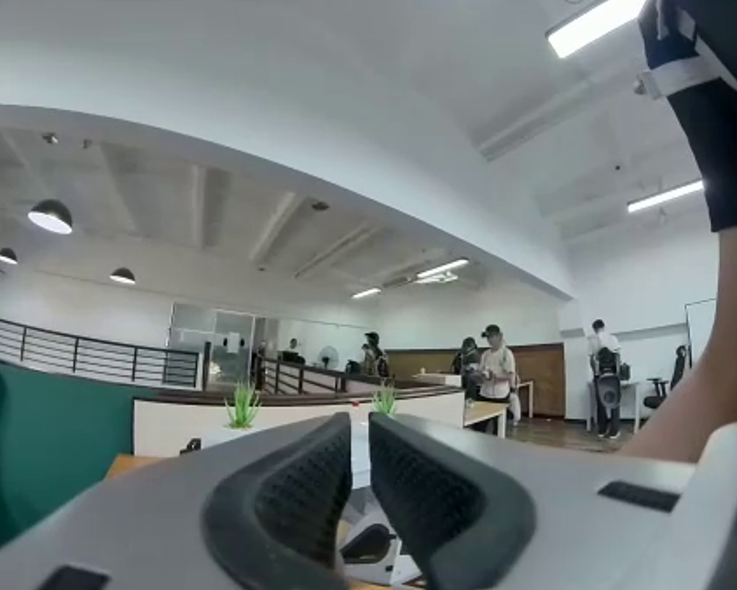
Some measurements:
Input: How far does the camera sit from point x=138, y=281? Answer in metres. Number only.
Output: 3.79
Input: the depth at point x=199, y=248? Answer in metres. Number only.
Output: 4.53
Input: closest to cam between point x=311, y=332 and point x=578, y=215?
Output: point x=578, y=215
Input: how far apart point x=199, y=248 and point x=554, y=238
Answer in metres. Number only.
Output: 6.12
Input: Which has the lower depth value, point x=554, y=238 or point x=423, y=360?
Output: point x=554, y=238
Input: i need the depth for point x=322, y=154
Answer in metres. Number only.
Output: 1.32
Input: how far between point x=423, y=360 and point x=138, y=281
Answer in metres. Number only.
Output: 5.38
